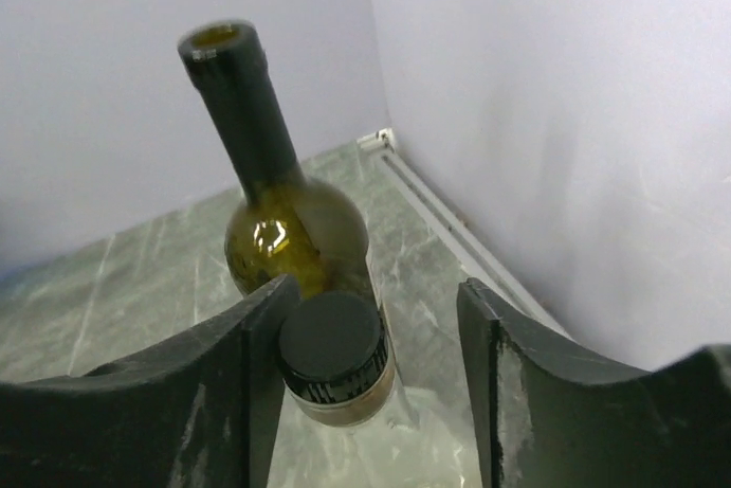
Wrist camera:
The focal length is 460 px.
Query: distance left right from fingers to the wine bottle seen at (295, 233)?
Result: 4.1cm left
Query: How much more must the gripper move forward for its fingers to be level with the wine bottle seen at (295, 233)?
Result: approx. 5.6cm
